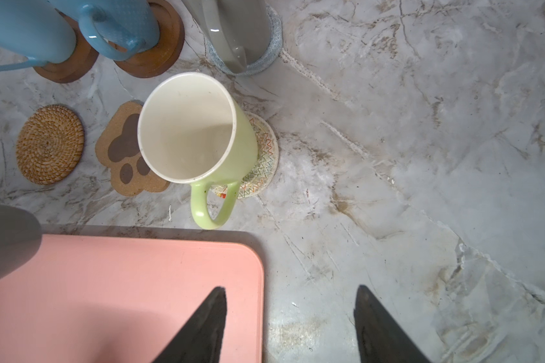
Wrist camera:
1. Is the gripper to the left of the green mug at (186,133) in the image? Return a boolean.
false
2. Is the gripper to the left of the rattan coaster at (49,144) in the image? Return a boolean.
false
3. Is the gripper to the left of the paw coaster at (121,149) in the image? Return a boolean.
false
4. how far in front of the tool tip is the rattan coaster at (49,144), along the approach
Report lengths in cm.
Ignoring sideways offset, the rattan coaster at (49,144) is ahead of the fingertips along the gripper's pointing direction by 22.5 cm.
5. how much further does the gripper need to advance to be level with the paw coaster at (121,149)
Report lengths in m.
The approach depth from the fingertips to the paw coaster at (121,149) is about 0.209 m.
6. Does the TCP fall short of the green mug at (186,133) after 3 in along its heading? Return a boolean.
true
